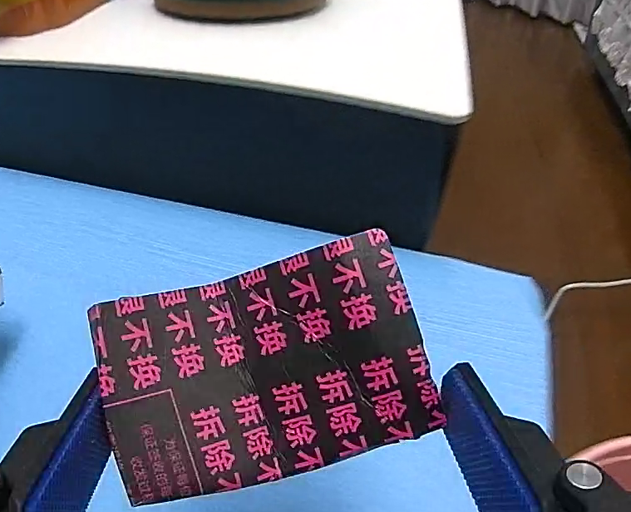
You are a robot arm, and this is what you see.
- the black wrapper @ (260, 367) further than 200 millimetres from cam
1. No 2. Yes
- 1
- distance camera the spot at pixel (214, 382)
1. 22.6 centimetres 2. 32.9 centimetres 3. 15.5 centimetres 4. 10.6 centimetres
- 4
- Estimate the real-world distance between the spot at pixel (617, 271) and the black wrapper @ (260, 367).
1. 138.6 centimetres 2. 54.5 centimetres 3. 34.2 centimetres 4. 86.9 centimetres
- 4
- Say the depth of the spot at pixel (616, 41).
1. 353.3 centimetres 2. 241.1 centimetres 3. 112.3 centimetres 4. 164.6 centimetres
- 3
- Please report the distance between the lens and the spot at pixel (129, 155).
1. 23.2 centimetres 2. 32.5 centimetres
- 2
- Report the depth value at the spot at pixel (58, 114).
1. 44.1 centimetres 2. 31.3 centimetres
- 2
